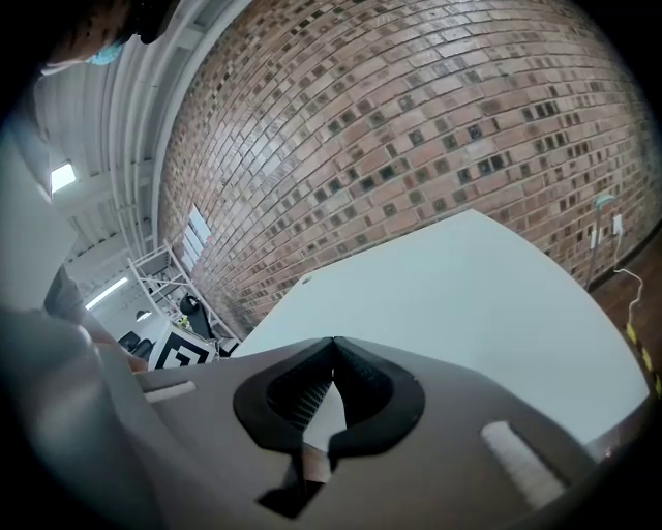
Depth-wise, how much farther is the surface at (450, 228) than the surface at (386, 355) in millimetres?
approx. 317 mm
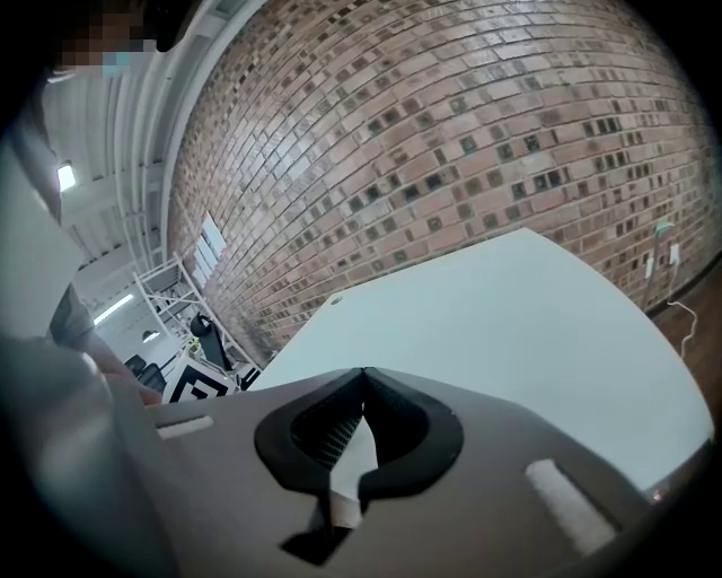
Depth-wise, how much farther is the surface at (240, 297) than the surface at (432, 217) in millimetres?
approx. 716 mm
